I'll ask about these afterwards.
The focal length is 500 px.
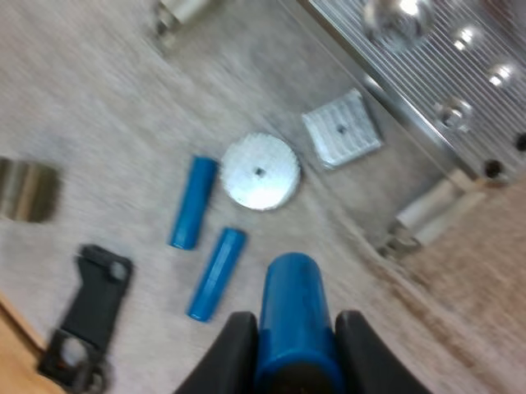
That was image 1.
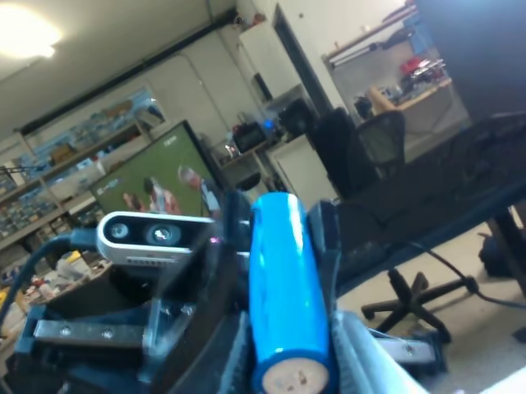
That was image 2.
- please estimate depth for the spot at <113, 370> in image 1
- 34.2 cm.
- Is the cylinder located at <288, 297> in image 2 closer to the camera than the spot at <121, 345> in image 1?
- Yes.
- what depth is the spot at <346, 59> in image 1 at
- 30.2 cm.
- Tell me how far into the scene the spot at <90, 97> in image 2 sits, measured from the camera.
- 585.5 cm.
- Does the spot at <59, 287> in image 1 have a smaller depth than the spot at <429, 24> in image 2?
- Yes.
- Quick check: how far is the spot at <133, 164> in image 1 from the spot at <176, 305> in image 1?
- 10.4 cm.
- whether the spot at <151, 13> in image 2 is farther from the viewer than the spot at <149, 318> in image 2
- Yes.
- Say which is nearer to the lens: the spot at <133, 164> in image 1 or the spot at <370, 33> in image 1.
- The spot at <370, 33> in image 1.
